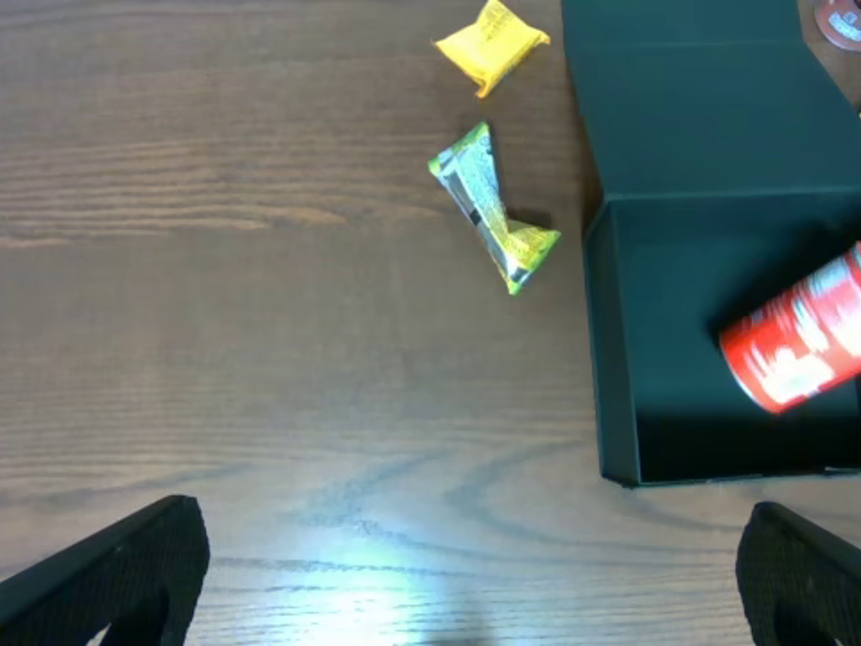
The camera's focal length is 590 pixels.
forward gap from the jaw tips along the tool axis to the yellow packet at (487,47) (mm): 433
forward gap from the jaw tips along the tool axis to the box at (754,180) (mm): 310
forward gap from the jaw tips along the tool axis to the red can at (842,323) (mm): 234
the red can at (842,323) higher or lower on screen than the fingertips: higher
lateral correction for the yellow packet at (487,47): right
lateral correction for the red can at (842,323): right
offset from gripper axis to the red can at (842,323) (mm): right 219; down 77
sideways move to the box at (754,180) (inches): right 7.3
